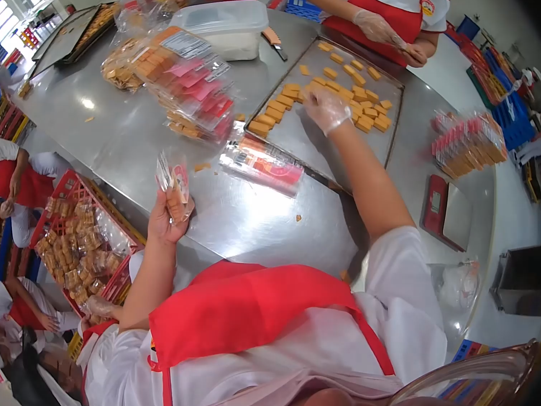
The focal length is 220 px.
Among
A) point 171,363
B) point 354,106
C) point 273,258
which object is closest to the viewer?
point 171,363

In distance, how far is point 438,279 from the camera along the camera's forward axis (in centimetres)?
41.8

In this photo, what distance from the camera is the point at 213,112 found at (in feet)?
1.160

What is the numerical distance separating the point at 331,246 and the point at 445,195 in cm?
35.0

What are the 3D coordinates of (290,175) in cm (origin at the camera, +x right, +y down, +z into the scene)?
(3.9, -5.3, 42.2)

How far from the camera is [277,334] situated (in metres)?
0.198

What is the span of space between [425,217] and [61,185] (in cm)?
170.8

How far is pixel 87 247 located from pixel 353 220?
1229mm

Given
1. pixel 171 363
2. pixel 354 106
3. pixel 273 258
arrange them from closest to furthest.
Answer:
pixel 171 363, pixel 273 258, pixel 354 106

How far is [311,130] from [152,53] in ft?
1.153

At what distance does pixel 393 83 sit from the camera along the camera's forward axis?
21.08 inches

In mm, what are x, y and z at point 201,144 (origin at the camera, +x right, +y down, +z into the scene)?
(-149, -129, 453)

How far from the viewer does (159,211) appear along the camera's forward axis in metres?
0.348

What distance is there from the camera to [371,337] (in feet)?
0.577

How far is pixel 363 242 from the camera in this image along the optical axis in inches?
17.29

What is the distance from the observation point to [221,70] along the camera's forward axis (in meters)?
0.288

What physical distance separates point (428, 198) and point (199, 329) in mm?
563

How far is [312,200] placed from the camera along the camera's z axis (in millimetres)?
439

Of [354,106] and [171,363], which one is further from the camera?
[354,106]

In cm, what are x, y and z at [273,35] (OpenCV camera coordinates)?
(2.4, -48.6, 50.8)

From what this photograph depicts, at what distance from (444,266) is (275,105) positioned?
573 mm
